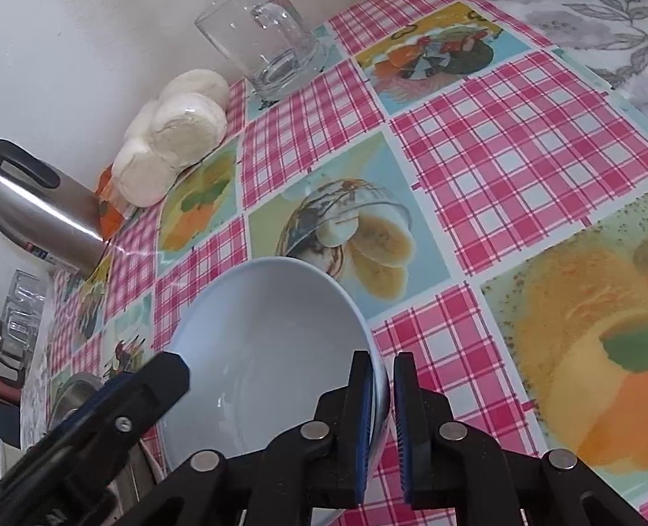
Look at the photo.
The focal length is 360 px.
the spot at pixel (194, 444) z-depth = 14 cm
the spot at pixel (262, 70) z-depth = 30 cm
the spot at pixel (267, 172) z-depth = 27 cm
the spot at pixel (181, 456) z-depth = 14 cm
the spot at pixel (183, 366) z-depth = 13 cm
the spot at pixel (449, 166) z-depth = 18 cm
